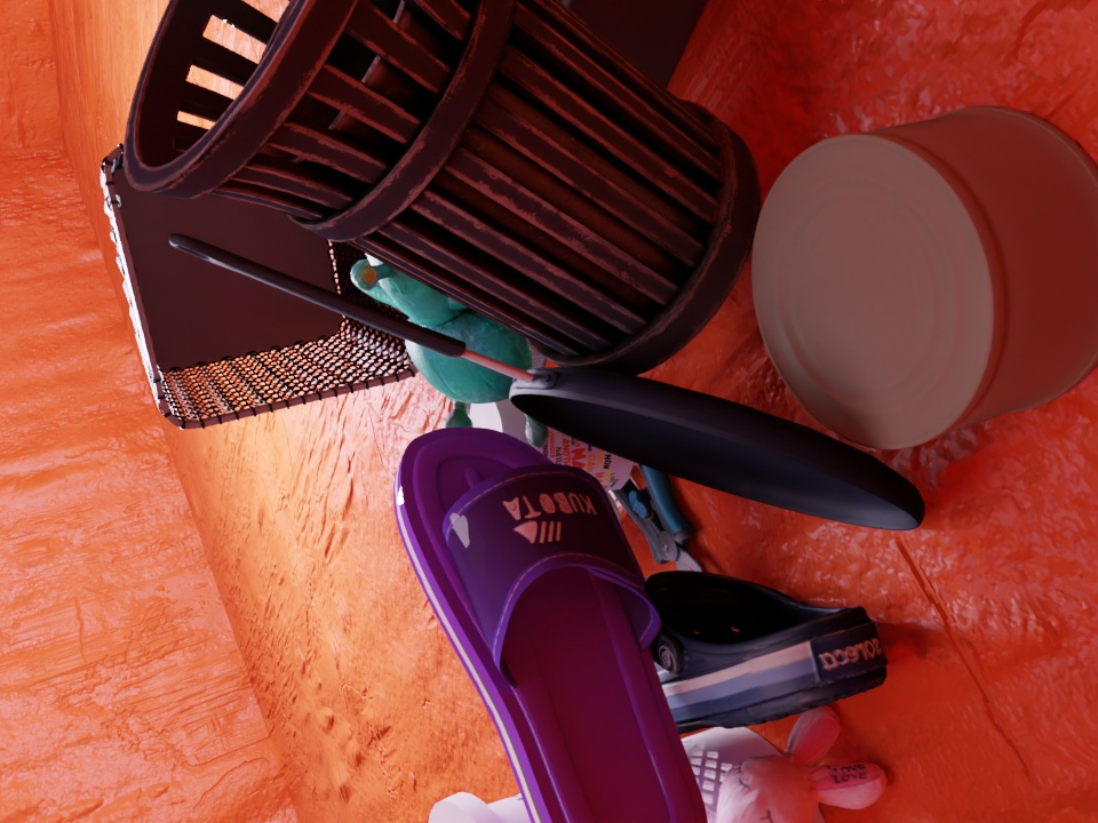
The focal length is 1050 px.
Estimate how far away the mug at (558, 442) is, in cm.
69.5
